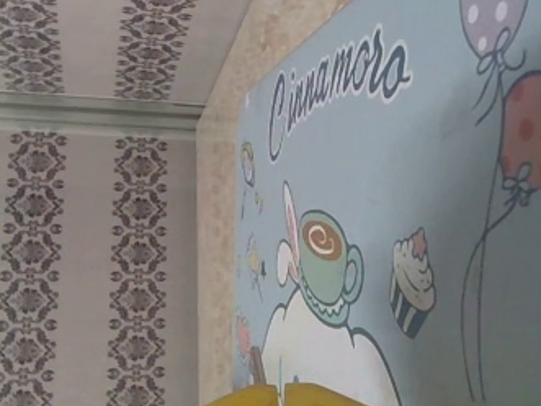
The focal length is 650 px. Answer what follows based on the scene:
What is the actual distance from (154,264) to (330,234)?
29.07 inches

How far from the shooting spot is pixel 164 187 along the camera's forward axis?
2.862 ft

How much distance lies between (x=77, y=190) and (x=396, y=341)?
79.0cm

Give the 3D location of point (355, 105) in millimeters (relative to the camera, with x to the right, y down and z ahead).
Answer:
(16, -18, 118)

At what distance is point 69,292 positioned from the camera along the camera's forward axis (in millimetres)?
813

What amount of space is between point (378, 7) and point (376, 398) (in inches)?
2.62

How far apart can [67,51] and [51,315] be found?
321mm

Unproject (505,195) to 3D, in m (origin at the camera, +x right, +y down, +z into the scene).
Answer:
(0.028, -0.001, 0.075)

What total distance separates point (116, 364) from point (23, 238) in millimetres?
196

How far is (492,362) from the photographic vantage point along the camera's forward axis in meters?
0.078

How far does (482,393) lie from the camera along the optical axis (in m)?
0.080

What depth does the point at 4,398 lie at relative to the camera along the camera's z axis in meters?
0.766

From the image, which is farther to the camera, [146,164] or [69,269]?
[146,164]

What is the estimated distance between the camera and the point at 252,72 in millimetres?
538

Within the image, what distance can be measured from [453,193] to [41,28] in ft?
2.180

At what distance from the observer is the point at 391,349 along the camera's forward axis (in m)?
0.105

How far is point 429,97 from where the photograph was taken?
0.304 ft

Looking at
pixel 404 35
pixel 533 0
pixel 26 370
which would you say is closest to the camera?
pixel 533 0

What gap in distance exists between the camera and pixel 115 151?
0.867 metres

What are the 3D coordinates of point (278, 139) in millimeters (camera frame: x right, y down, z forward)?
(2, -16, 161)

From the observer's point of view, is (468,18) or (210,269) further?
(210,269)

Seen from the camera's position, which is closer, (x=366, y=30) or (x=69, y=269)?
(x=366, y=30)

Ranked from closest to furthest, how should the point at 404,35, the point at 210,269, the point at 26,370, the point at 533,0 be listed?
the point at 533,0 < the point at 404,35 < the point at 210,269 < the point at 26,370
